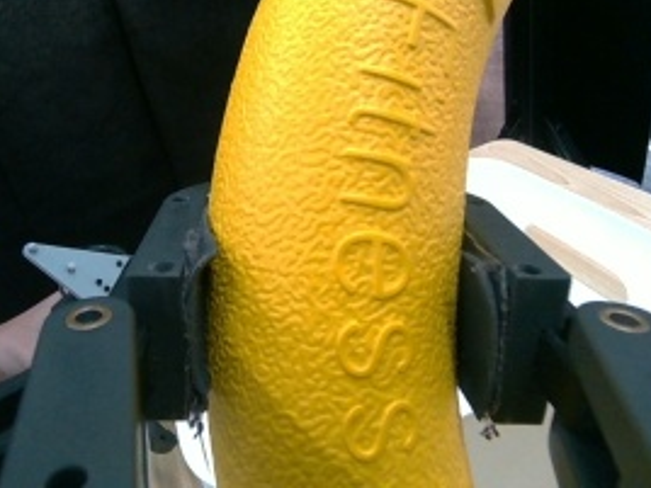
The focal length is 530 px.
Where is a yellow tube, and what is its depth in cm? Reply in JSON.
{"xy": [338, 183], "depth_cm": 7.4}
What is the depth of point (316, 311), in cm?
7.4
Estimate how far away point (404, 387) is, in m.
0.074
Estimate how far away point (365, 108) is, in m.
0.074
